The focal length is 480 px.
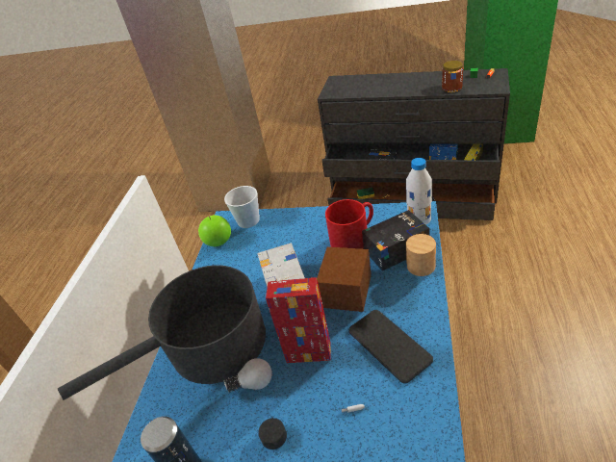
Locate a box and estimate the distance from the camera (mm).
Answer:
(345, 278), 939 mm

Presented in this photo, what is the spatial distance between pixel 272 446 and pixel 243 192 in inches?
25.48

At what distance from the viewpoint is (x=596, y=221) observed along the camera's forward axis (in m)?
2.17

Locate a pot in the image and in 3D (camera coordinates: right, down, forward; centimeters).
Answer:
(196, 322), at (-23.2, 19.2, 101.3)

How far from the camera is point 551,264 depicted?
2030mm

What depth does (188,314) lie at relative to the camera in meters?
1.02

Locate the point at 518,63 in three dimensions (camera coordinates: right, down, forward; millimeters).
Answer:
(1052, -841, 2425)

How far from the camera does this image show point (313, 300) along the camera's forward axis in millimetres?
787

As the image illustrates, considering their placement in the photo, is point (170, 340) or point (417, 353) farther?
point (170, 340)

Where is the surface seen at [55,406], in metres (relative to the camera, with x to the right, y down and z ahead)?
(-0.480, 0.333, 0.920)

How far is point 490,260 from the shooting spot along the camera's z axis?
2100 millimetres

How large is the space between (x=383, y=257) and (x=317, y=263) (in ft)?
0.52

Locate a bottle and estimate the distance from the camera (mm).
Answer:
(419,191), 1068 mm

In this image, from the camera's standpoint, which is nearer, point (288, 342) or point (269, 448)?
point (269, 448)

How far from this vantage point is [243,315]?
3.307 ft

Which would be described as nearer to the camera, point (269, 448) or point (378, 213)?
point (269, 448)

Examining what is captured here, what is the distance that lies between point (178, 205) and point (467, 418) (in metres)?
1.90

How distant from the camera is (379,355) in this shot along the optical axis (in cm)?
87.9

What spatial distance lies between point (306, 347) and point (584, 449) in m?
1.13

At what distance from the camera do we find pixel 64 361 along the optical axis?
37.38 inches

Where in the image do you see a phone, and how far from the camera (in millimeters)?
(391,346), 890 millimeters
